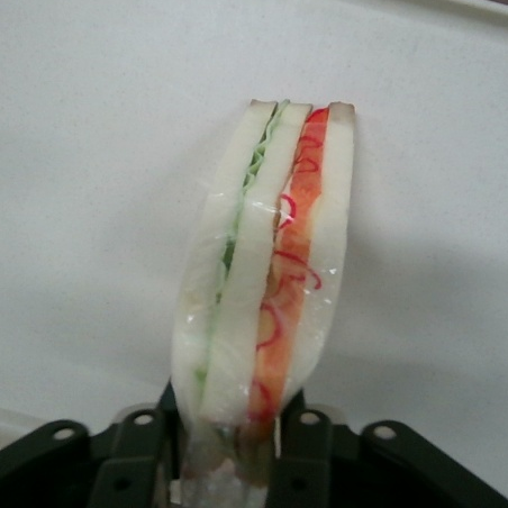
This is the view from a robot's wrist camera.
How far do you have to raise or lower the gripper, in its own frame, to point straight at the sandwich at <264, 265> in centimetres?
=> up 4.9
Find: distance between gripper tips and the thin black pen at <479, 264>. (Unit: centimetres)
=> no thin black pen in this image
